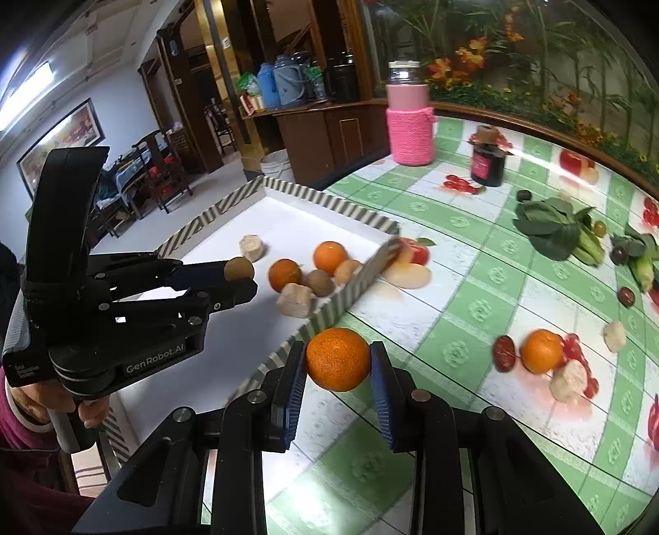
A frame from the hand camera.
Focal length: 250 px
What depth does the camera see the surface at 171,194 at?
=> Around 104.4 in
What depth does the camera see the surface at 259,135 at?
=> Around 67.4 in
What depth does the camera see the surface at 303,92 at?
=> Around 46.2 in
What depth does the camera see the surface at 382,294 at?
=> Around 8.7 in
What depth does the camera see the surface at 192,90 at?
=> Around 90.5 in
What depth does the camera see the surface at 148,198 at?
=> Around 115.1 in
